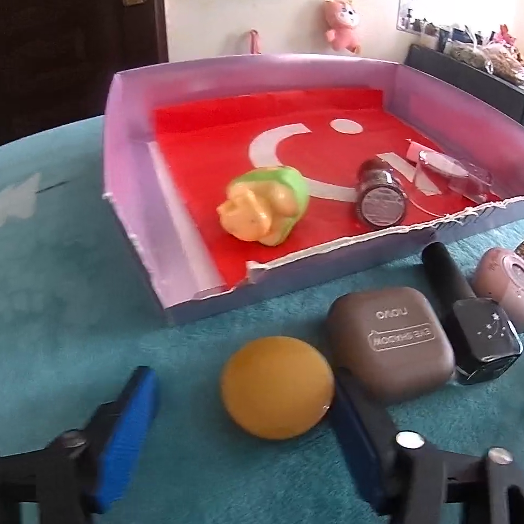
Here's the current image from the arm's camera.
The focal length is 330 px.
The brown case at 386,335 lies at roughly 11 centimeters from the camera.
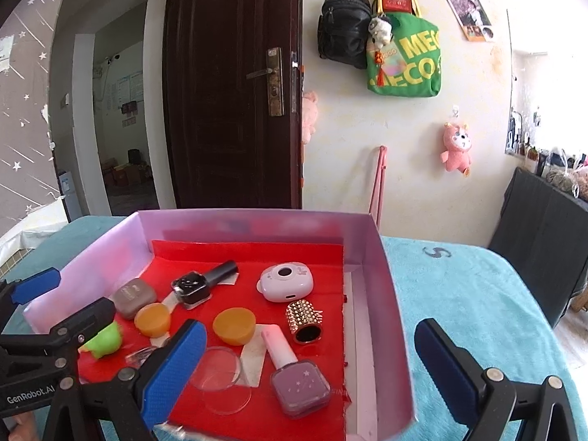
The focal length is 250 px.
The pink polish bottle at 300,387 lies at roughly 15 centimeters from the camera.
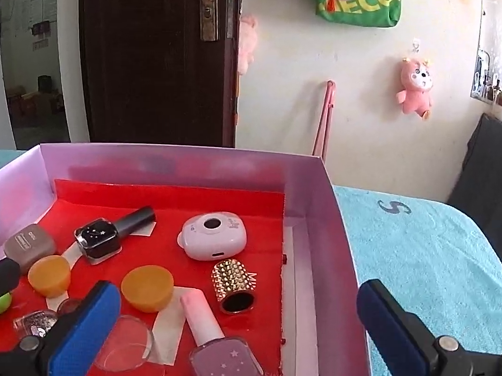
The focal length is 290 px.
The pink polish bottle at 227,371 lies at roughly 13 centimeters from the camera.
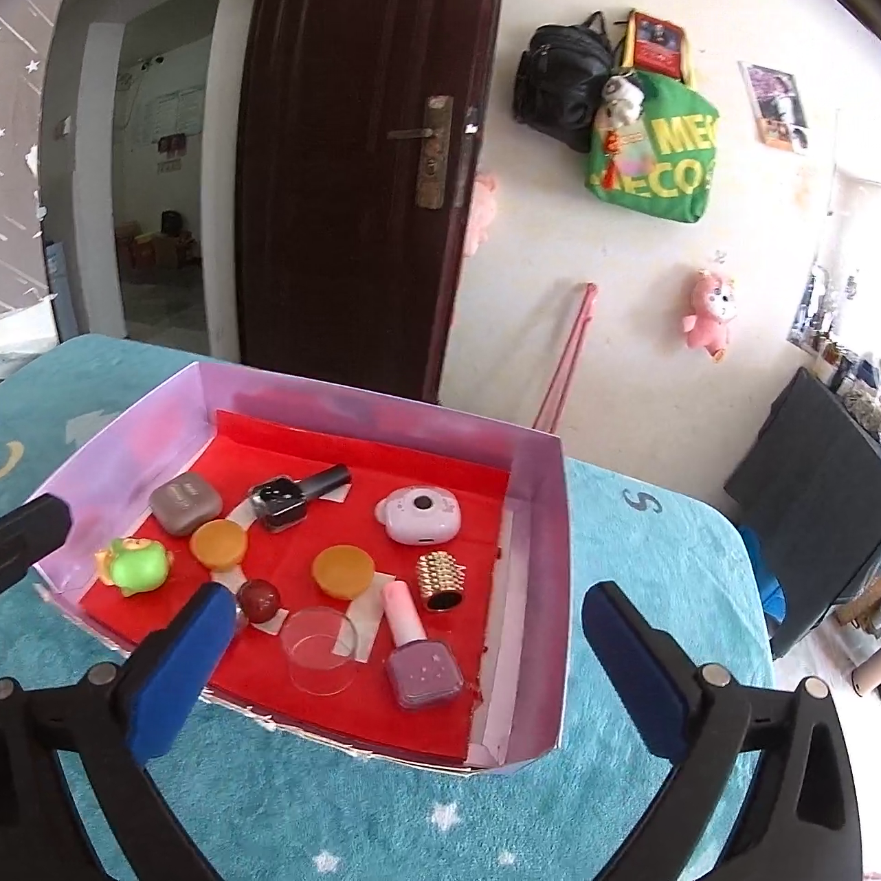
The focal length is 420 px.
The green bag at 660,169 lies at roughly 65 centimeters from the camera.
